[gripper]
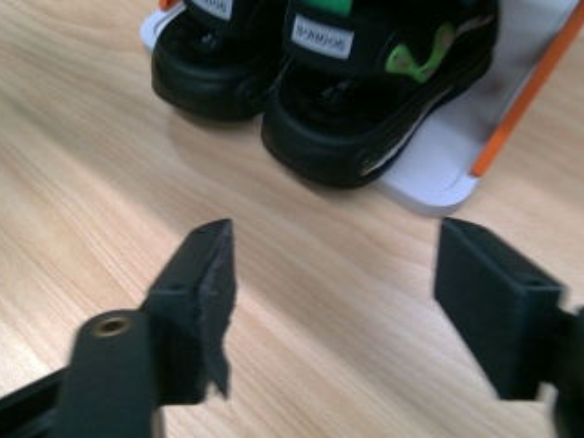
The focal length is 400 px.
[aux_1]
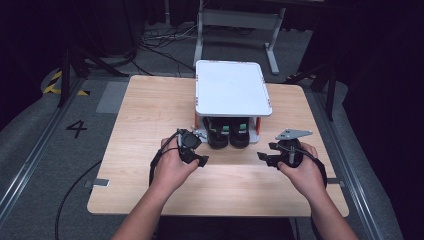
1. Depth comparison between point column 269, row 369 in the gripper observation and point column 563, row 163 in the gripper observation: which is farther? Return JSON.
{"value": "point column 563, row 163 in the gripper observation"}
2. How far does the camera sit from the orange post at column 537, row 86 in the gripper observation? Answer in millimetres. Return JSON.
{"value_mm": 182}
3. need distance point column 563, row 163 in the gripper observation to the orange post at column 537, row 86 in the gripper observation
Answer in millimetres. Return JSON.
{"value_mm": 69}
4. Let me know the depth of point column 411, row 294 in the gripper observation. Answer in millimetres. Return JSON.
{"value_mm": 193}
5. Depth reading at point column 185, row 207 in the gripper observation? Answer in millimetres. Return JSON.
{"value_mm": 218}
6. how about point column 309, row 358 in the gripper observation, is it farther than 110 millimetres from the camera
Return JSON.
{"value": true}
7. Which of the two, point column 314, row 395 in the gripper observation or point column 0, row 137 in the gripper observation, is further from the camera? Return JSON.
{"value": "point column 0, row 137 in the gripper observation"}
